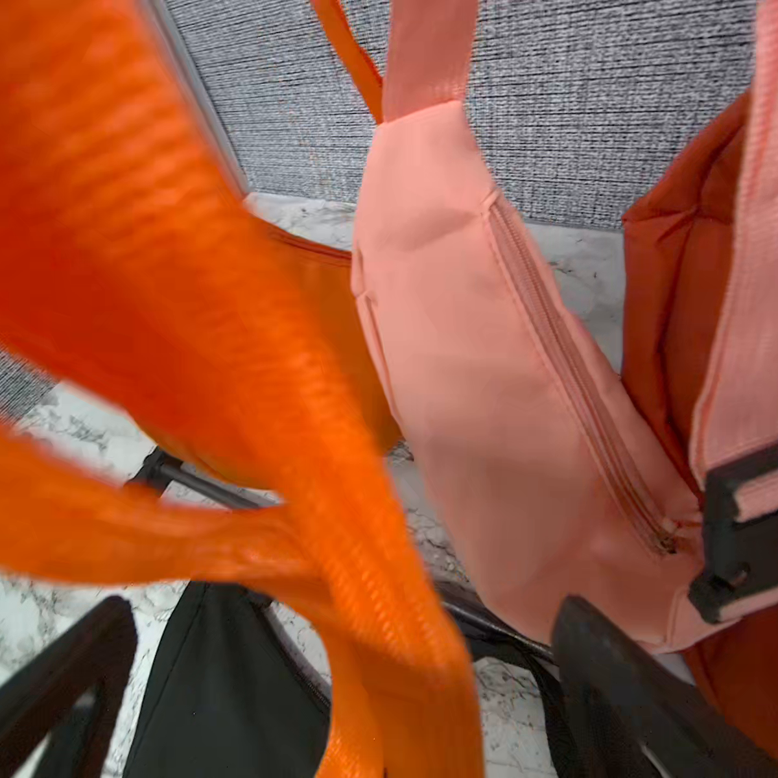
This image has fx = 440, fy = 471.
Operator question: is the zip at (610,452) to the gripper's left in this view? Reply YES or NO.
Answer: NO
Ignoring left-right and up-down, how far ahead of the fingers along the approach axis is the zip at (610,452)? No need to be exact.
Answer: Something like 111 millimetres.
